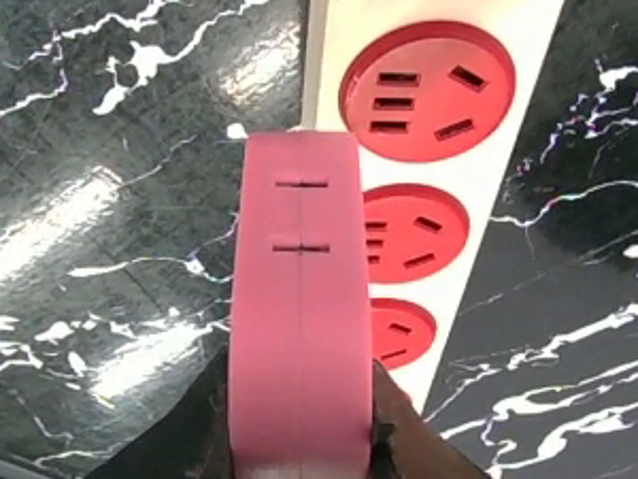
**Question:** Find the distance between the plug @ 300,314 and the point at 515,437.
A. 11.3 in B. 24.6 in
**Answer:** A.

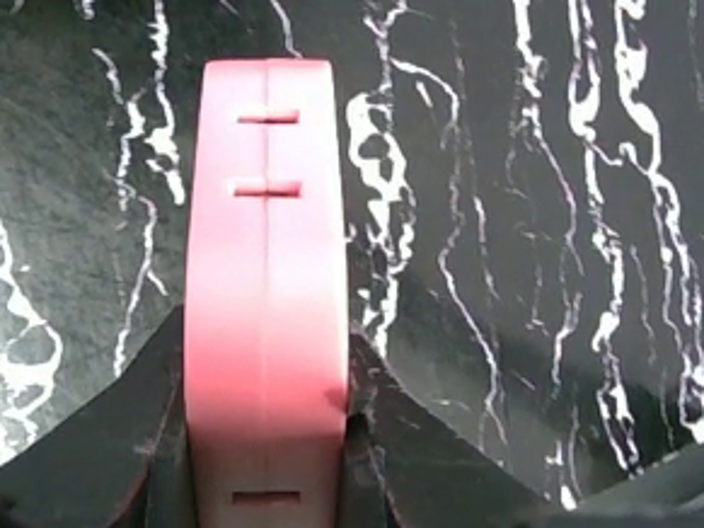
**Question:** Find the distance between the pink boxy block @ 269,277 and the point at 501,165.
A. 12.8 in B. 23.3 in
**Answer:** A.

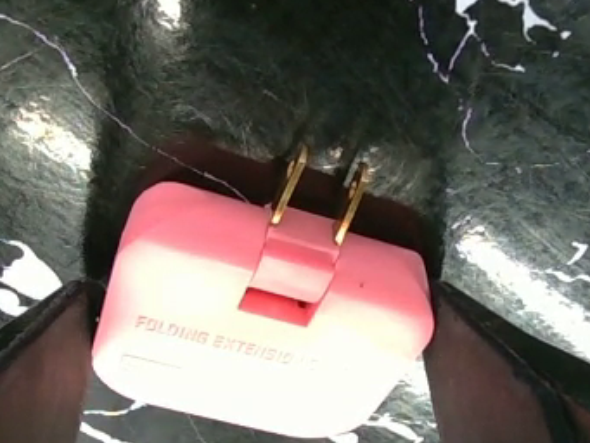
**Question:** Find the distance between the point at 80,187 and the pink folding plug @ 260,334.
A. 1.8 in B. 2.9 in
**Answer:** A.

